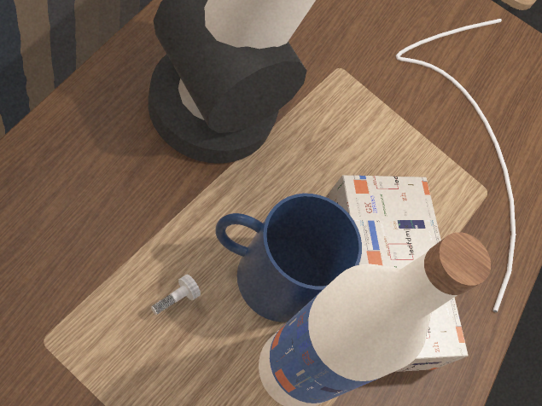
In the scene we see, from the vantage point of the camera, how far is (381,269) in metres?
0.413

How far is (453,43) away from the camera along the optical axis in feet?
2.760

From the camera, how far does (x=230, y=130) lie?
2.048ft

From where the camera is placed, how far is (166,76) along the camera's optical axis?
657 millimetres

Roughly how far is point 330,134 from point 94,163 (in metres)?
0.267

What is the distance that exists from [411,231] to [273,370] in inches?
7.63

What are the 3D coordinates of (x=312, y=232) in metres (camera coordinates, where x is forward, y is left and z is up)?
(0.615, -0.041, -0.029)

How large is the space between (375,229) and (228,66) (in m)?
0.209

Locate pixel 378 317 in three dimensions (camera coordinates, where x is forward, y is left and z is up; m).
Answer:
(0.392, -0.067, -0.071)

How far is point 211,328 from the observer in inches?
23.26

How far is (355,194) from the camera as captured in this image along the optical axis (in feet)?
2.031

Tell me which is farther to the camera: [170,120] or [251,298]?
[170,120]

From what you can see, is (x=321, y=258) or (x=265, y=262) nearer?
(x=265, y=262)

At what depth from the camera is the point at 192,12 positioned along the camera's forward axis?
1.856ft

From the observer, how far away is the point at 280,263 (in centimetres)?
63.4

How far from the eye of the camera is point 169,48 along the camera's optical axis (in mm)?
592

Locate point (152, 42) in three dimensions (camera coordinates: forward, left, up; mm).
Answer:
(715, 136, 184)

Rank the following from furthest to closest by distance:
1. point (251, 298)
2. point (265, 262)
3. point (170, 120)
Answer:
1. point (170, 120)
2. point (251, 298)
3. point (265, 262)

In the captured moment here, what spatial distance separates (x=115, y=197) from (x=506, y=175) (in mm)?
459

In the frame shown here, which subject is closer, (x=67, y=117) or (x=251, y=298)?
(x=251, y=298)

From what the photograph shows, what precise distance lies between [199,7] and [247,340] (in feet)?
1.023

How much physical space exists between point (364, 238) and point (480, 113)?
0.298 meters

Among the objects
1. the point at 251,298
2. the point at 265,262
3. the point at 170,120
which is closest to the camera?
the point at 265,262
